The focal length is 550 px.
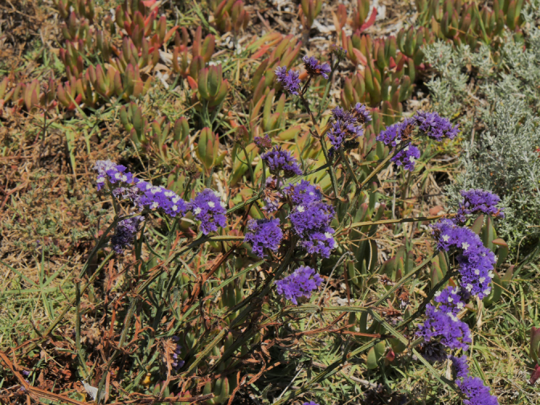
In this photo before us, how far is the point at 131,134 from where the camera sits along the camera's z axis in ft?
12.1

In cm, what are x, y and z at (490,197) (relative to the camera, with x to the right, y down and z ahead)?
(94, -2, 233)

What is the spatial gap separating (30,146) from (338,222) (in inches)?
87.2

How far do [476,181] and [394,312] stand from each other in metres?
1.64

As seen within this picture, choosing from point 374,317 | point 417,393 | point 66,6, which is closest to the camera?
point 374,317

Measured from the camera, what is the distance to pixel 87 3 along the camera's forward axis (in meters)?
4.41

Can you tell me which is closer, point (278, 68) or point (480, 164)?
point (278, 68)

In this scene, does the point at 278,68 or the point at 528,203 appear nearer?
the point at 278,68

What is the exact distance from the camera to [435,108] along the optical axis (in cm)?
402

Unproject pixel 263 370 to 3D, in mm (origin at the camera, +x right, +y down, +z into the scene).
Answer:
(-27, 763, 2506)

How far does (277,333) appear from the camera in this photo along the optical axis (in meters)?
2.53

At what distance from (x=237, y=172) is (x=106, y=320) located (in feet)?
4.01

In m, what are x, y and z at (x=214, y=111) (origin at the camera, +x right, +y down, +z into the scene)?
(-0.41, -0.67, 4.08)

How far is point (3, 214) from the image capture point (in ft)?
11.6

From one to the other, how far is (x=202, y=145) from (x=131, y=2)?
1547 mm

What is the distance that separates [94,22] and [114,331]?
8.86 ft

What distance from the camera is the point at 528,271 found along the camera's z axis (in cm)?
334

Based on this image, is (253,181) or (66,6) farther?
(66,6)

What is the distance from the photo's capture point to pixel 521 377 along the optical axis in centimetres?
291

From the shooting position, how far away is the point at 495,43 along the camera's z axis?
4.45 m

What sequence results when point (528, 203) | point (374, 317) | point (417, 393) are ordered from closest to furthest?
point (374, 317) < point (417, 393) < point (528, 203)

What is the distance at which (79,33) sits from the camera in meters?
4.36

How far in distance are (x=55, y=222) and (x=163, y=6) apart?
2.27 meters
